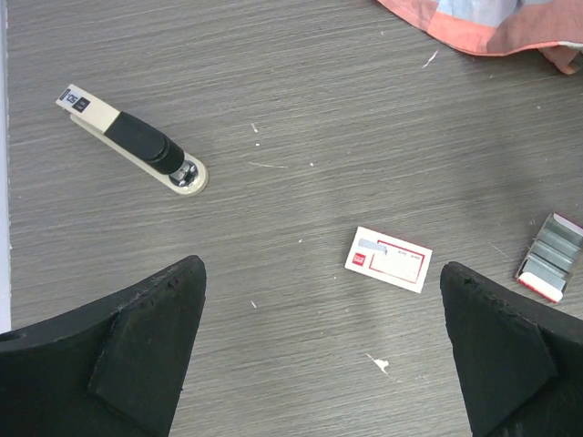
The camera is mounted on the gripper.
Input: Please compute the straight-line distance between the spot at <169, 358> and the spot at <195, 248>. (in m)
Output: 0.256
Input: What's the camera depth reading for the spot at <169, 358> (m)?
Output: 0.118
Input: Looking at this photo, what's the depth of the spot at <126, 172> (m)?
Output: 0.392
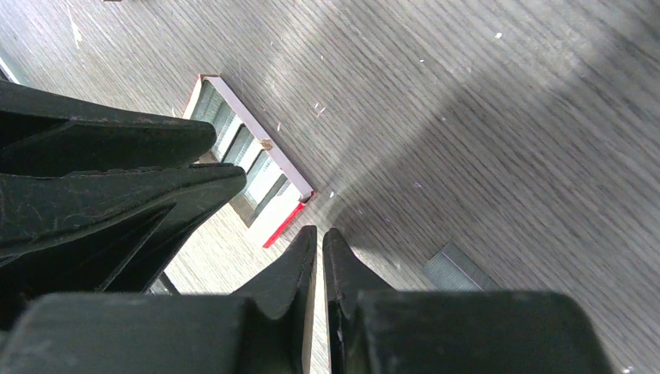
Input: Please compute the straight-line distance between the spot at <523, 149> and the spot at <518, 7>. (in m)
Output: 0.035
Input: What's the camera depth reading for the spot at <339, 30> (m)?
Output: 0.120
Input: Looking at this photo, what's the depth of the spot at <7, 255> (m)?
Output: 0.068
